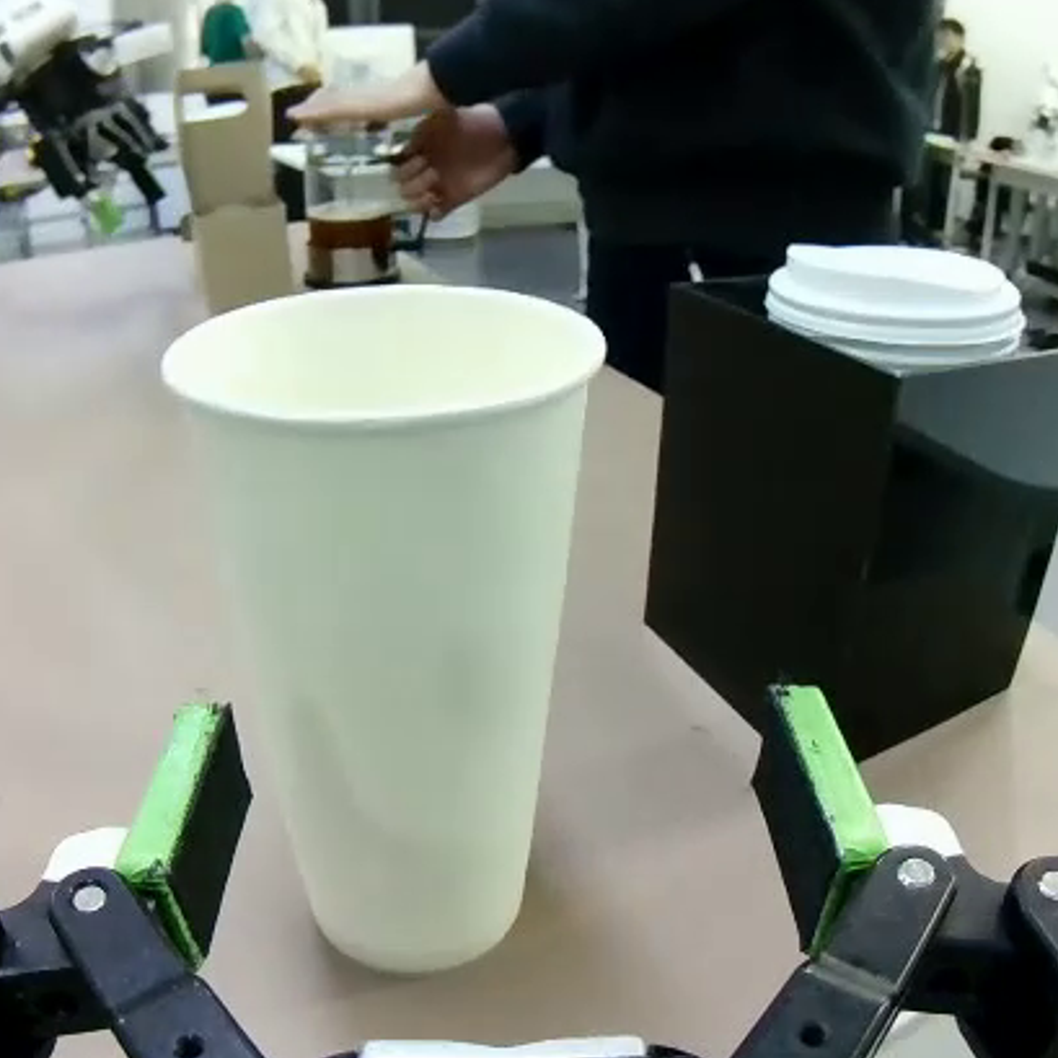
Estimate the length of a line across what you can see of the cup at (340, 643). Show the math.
Actual size ~ 14.9 cm
Endpoints: (305, 879), (394, 288)
Size in the image = sqrt((394 - 305)**2 + (879 - 288)**2) = 598 px
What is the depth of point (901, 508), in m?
0.253
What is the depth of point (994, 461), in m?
0.265
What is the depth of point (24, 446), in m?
0.561
